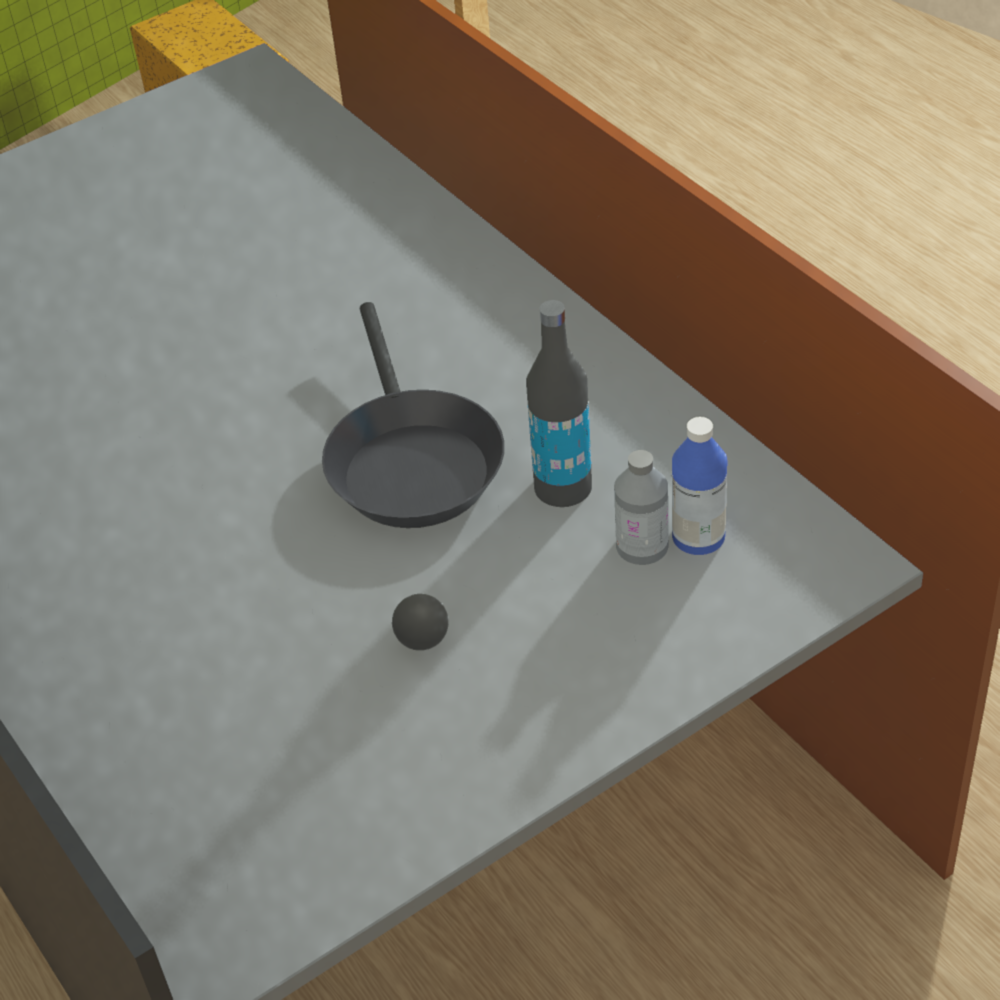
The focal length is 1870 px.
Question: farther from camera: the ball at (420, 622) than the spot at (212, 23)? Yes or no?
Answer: No.

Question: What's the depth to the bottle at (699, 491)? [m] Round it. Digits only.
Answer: 2.3

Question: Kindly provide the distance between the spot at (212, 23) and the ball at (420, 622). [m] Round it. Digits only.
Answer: 2.2

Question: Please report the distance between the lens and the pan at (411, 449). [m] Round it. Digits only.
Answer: 2.5

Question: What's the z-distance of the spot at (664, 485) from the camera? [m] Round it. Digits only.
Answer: 2.3

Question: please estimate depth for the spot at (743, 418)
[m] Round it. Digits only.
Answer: 2.8

